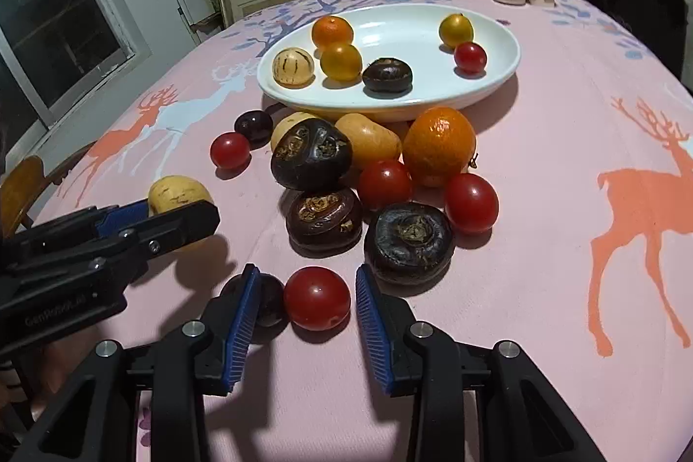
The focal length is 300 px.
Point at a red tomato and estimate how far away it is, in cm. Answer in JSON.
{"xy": [317, 297], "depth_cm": 11.7}
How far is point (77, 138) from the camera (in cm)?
100.3
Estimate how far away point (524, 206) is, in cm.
14.0
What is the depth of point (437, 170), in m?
0.15
